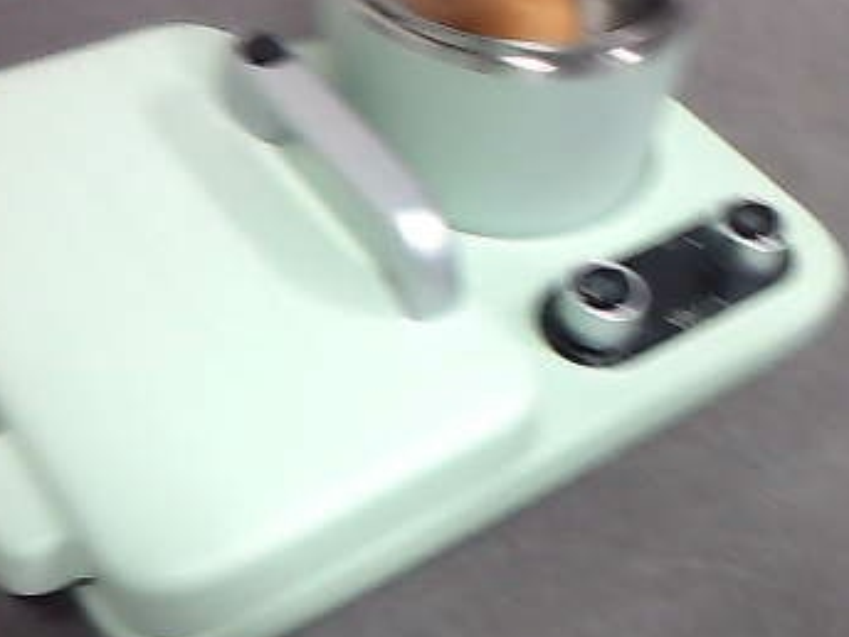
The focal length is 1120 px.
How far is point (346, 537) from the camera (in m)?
0.365
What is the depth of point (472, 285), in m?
0.460
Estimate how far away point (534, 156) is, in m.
0.447
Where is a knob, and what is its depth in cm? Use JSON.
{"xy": [605, 299], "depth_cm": 44.2}
